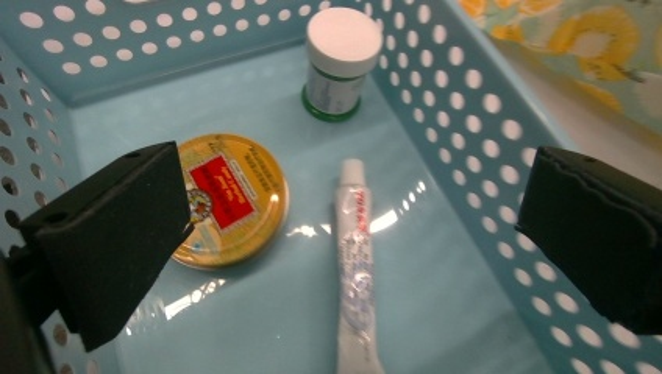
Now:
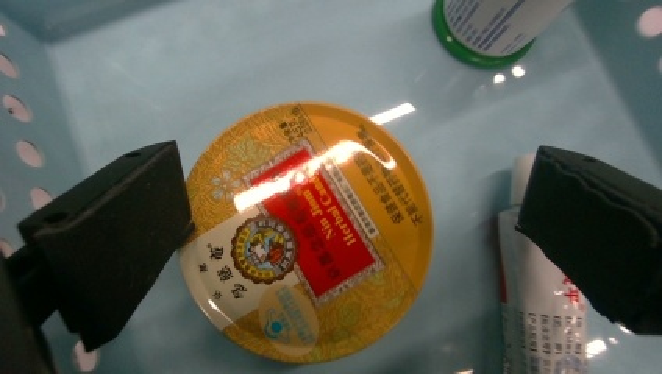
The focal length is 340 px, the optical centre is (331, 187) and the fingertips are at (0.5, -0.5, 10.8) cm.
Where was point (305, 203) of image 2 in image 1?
[219, 183]
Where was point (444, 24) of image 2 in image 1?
[306, 99]
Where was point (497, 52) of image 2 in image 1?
[333, 111]
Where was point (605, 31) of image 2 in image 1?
[394, 102]
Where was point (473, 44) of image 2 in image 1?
[320, 108]
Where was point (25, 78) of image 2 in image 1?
[58, 123]
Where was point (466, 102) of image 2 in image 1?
[319, 139]
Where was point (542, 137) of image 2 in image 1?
[365, 157]
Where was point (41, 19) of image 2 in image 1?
[69, 95]
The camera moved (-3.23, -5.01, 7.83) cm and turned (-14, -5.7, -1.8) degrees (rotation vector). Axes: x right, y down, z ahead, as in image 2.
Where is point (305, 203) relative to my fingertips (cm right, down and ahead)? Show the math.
Match in image 1: (219, 183)
Lens distortion: small
With the camera's turn undone = (219, 183) rotated by (14, 5.7, 1.8) degrees = (254, 96)
Disparity in y = 96 - 203 = -107 px
Pixels from centre = 96 - 187 = -91 px
Depth = (focal length * move down - pixels from centre * move ahead) / disparity = (340 * (-5.01) - (-91) * 7.83) / (-107) = (-1703.4 - (-712.53)) / (-107) = -990.87 / (-107) = 9.3 cm
Right of the camera = (x - centre x) * depth / focal length = (305 - 331) * 9.3 / 340 = -0.7 cm
Down from the camera = (y - centre y) * depth / focal length = (203 - 187) * 9.3 / 340 = 0.4 cm
Offset = (right, down, depth) - fingertips = (-0.7, 0.4, 9.3) - (0.5, -0.5, 10.8) = (-1.2, 0.9, -1.5) cm
Is that point where the fingertips would close? yes
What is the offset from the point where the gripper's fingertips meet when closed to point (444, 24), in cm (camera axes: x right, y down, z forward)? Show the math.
Match in image 1: (306, 99)
Lens distortion: small
With the camera's turn undone = (306, 99) rotated by (14, 5.7, 1.8) degrees = (344, 2)
Disparity in x = 344 - 444 = -100 px
Pixels from centre = 344 - 331 = 13 px
Depth = (focal length * move right - pixels from centre * move ahead) / disparity = (340 * (-3.23) - 13 * 7.83) / (-100) = (-1098.2 - 101.79) / (-100) = -1199.99 / (-100) = 12.0 cm
Right of the camera = (x - centre x) * depth / focal length = (444 - 331) * 12.0 / 340 = 4.0 cm
Down from the camera = (y - centre y) * depth / focal length = (24 - 187) * 12.0 / 340 = -5.8 cm
Offset = (right, down, depth) - fingertips = (4.0, -5.8, 12.0) - (0.5, -0.5, 10.8) = (3.5, -5.3, 1.2) cm
Is that point where the fingertips would close? no
